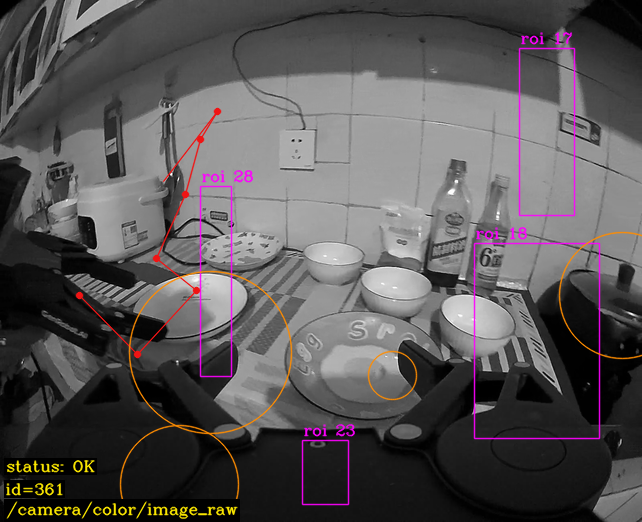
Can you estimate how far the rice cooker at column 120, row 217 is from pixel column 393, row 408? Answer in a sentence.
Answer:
It comes to 72.1 cm.
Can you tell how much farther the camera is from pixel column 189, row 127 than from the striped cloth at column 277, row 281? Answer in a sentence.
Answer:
I'd say 10.3 cm.
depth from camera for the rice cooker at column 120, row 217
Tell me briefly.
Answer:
Looks like 62.2 cm.
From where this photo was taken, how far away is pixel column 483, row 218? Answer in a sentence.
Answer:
It's about 52.8 cm away.
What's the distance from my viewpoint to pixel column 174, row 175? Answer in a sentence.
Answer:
The depth is 76.7 cm.
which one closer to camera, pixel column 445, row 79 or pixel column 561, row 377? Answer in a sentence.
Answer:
It's pixel column 561, row 377.
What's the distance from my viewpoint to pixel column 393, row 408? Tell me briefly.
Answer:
Depth: 31.0 cm.
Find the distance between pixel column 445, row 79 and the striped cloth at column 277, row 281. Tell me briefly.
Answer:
roughly 54.9 cm
